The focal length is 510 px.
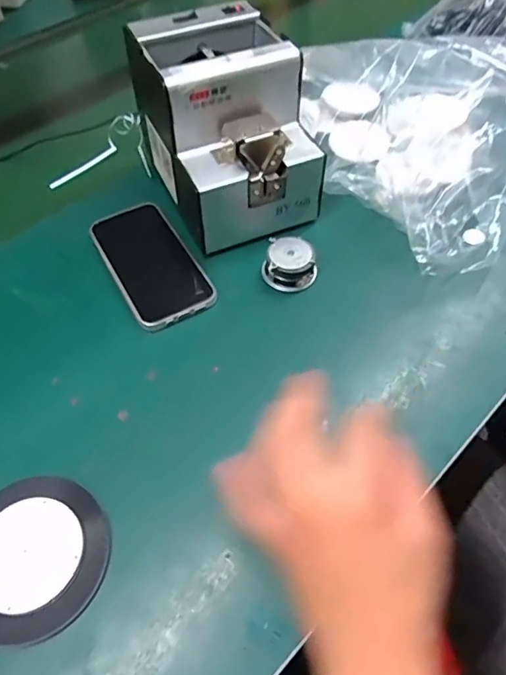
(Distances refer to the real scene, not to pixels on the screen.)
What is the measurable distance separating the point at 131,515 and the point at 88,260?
0.25 metres

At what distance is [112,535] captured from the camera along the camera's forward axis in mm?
342

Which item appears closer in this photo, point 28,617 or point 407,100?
point 28,617

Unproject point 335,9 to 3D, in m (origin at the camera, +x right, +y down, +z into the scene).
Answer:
(0.180, -0.723, 1.107)

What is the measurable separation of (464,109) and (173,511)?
481 mm

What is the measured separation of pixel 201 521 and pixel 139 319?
0.18 m

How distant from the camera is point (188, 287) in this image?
1.489 feet

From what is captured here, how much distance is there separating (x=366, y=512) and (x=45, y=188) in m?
0.50

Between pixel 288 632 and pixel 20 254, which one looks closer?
pixel 288 632

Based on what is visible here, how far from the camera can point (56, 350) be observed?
0.43 m

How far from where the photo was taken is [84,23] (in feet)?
2.87

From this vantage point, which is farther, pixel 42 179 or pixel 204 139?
pixel 42 179

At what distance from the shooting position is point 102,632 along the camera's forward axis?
1.021ft

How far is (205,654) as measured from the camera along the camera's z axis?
305mm

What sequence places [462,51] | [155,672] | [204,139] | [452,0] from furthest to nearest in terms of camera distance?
[452,0]
[462,51]
[204,139]
[155,672]

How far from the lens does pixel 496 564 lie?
47.0 centimetres

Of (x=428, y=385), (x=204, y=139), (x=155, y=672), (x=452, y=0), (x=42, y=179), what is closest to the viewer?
(x=155, y=672)

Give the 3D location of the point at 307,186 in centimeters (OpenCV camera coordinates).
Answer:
(5.1, -14.1, 47.1)

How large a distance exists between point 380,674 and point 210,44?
50.4cm

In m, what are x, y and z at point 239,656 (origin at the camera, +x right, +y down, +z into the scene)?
(-0.008, 0.188, 0.305)

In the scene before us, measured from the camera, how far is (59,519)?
1.127ft

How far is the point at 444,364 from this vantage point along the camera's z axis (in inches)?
16.54

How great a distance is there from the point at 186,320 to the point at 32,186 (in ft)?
0.93
